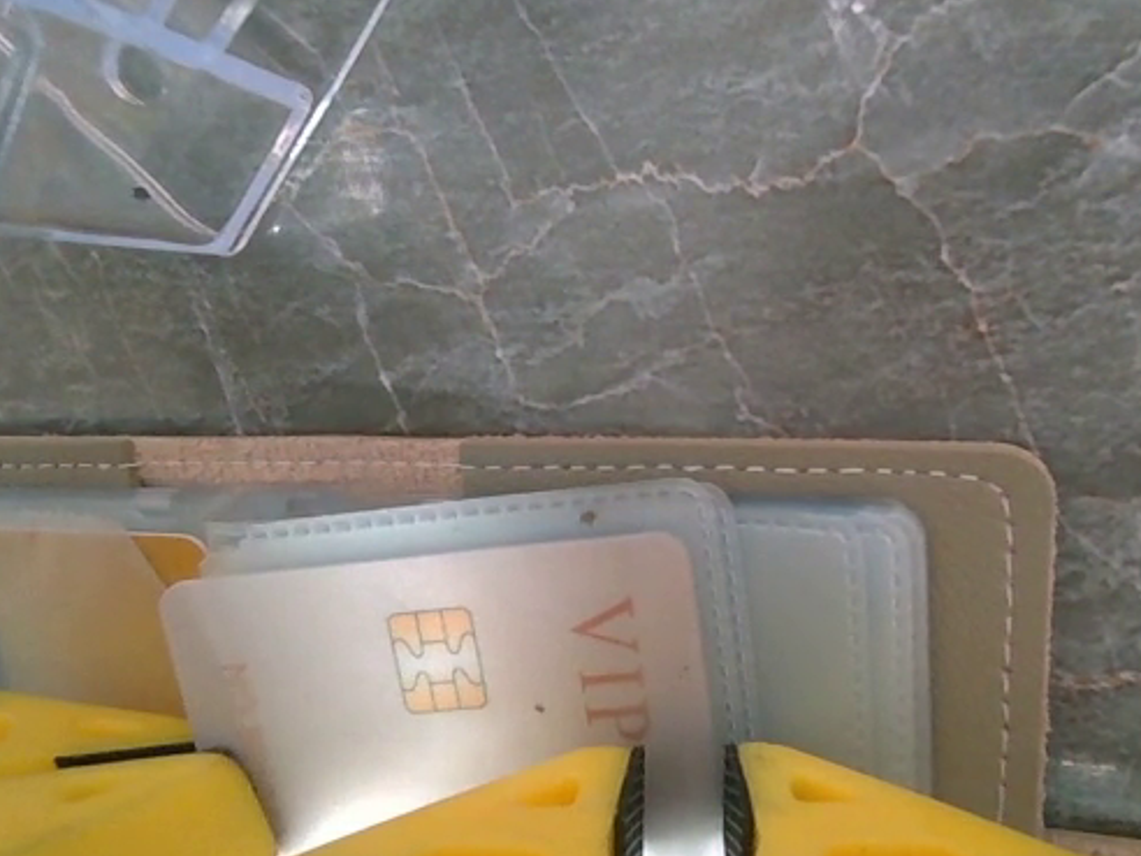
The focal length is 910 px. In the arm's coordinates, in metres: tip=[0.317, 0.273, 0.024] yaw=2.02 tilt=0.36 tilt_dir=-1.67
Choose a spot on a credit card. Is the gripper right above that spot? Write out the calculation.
Credit card: at (513, 659)
Going straight down, the gripper lands at: (687, 783)
Gap right in the picture ≈ -0.016 m
Gap up in the picture ≈ 0.015 m
Picture right, in the arm's axes = (cos(yaw), sin(yaw)) = (cos(2.02), sin(2.02)) = (-0.434, 0.901)
Picture up, in the arm's axes = (-sin(yaw), cos(yaw)) = (-0.901, -0.434)
Move = gap right × picture right + gap up × picture up = -0.016 × (-0.434, 0.901) + 0.015 × (-0.901, -0.434) = (-0.007, -0.021) m
Goal = tip + move = (0.317, 0.273) + (-0.007, -0.021) = (0.310, 0.252) m
Distance to move = √((-0.007)² + (-0.021)²) = 0.022 m
Lined up (within 0.02 m)? 0.022 ≥ 0.02, so no
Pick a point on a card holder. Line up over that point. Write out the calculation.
Card holder: at (989, 590)
Going straight down, the gripper lands at: (687, 783)
Gap right in the picture ≈ 0.027 m
Gap up in the picture ≈ 0.022 m
Picture right, in the arm's axes = (cos(yaw), sin(yaw)) = (cos(2.02), sin(2.02)) = (-0.434, 0.901)
Picture up, in the arm's axes = (-sin(yaw), cos(yaw)) = (-0.901, -0.434)
Move = gap right × picture right + gap up × picture up = 0.027 × (-0.434, 0.901) + 0.022 × (-0.901, -0.434) = (-0.032, 0.015) m
Goal = tip + move = (0.317, 0.273) + (-0.032, 0.015) = (0.285, 0.288) m
Distance to move = √((-0.032)² + 0.015²) = 0.035 m
Lined up to begin with (within 0.02 m)? 0.035 ≥ 0.02, so no
